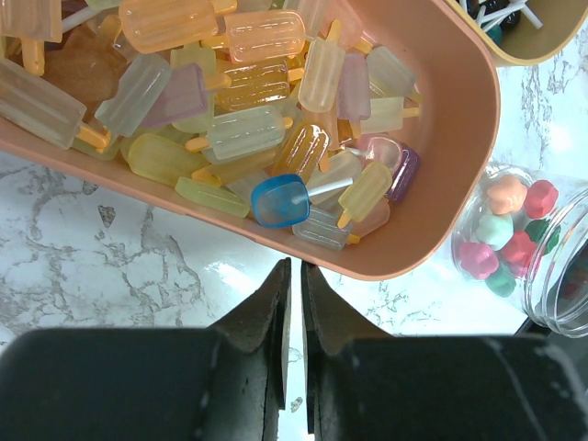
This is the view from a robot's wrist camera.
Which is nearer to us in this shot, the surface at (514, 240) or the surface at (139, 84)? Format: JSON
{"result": "surface at (139, 84)"}
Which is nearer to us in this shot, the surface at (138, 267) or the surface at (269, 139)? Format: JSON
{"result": "surface at (269, 139)"}
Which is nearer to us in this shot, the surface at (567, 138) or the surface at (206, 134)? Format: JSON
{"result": "surface at (206, 134)"}
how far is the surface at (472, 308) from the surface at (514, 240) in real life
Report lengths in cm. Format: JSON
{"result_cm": 7.6}
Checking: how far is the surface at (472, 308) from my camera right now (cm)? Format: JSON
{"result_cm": 25.1}
